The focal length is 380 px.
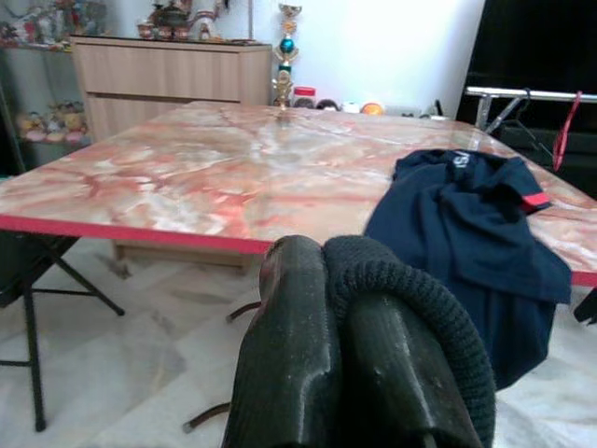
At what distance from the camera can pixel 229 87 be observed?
1.248m

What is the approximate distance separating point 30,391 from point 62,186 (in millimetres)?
829

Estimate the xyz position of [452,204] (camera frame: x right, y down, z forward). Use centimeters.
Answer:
(18.2, -2.3, 45.1)

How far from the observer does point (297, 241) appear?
3.50 inches

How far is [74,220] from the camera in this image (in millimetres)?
424

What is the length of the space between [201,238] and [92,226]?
5.32 inches

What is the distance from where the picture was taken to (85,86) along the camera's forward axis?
1292 millimetres

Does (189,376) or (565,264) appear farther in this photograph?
(189,376)

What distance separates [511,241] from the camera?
1.302 ft

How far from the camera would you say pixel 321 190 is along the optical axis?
531mm

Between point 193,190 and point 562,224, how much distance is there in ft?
1.603

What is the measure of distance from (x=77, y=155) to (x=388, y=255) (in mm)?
685

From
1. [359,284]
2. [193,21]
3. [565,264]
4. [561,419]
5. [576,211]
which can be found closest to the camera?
[359,284]

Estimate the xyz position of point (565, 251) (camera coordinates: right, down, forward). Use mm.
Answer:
(302, 31, 427)

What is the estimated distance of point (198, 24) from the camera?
1450mm

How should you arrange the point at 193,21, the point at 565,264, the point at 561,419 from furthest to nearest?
the point at 193,21
the point at 561,419
the point at 565,264

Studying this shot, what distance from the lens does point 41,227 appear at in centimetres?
45.0

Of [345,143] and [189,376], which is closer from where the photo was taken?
[345,143]

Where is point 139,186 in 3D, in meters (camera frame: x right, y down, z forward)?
(-0.219, -0.051, 0.512)

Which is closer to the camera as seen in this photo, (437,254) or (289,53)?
(437,254)

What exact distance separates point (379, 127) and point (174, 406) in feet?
3.041

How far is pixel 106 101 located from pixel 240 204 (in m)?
1.113

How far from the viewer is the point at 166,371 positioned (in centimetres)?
112.0
